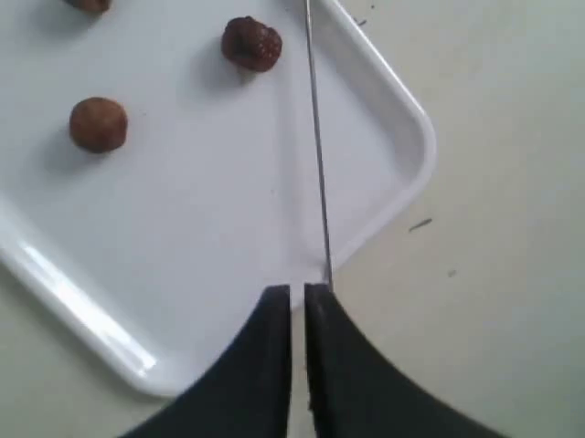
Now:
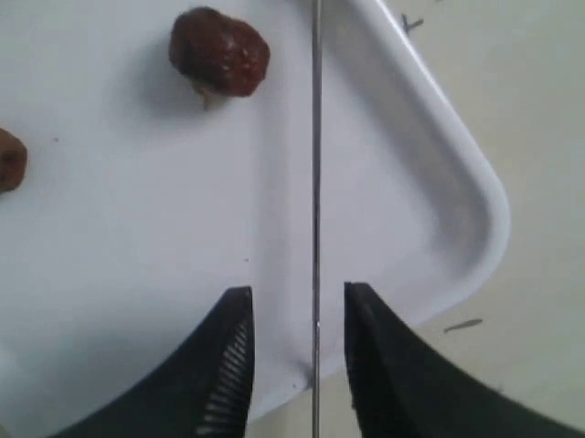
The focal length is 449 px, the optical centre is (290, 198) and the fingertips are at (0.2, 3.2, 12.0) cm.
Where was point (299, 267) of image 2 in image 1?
[310, 192]
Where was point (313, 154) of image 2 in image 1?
[310, 109]
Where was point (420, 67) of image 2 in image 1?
[372, 47]
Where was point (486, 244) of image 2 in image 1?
[423, 156]
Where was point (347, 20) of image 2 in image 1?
[327, 24]
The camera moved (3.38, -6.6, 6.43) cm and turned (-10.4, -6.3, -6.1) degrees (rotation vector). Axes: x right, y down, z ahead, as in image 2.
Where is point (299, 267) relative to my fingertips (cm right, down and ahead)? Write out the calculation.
Same point in image 1: (310, 192)
Lens distortion: small
With the camera's turn undone = (310, 192) rotated by (10.4, 6.3, 6.1) degrees = (366, 114)
Shift in y = 114 - 267 = -153 px
Pixels from centre = 114 - 198 = -84 px
Depth = (focal length * move down - pixels from centre * move ahead) / shift = (449 * (-6.6) - (-84) * 6.43) / (-153) = (-2963.4 - (-540.12)) / (-153) = -2423.28 / (-153) = 15.8 cm
Right of the camera = (x - centre x) * depth / focal length = (299 - 290) * 15.8 / 449 = 0.3 cm
Down from the camera = (y - centre y) * depth / focal length = (267 - 198) * 15.8 / 449 = 2.4 cm
Offset = (right, down, depth) - fingertips = (0.3, 2.4, 15.8) - (0.2, 3.2, 12.0) = (0.1, -0.8, 3.8) cm
Would closing now pinch that exact spot? no
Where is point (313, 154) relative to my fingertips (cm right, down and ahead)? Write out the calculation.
Same point in image 1: (310, 109)
Lens distortion: small
With the camera's turn undone = (310, 109) rotated by (10.4, 6.3, 6.1) degrees = (377, 24)
Shift in y = 24 - 154 = -130 px
Pixels from centre = 24 - 198 = -174 px
Depth = (focal length * move down - pixels from centre * move ahead) / shift = (449 * (-6.6) - (-174) * 6.43) / (-130) = (-2963.4 - (-1118.82)) / (-130) = -1844.58 / (-130) = 14.2 cm
Right of the camera = (x - centre x) * depth / focal length = (313 - 290) * 14.2 / 449 = 0.7 cm
Down from the camera = (y - centre y) * depth / focal length = (154 - 198) * 14.2 / 449 = -1.4 cm
Offset = (right, down, depth) - fingertips = (0.7, -1.4, 14.2) - (0.2, 3.2, 12.0) = (0.5, -4.6, 2.2) cm
Would closing now pinch that exact spot? no
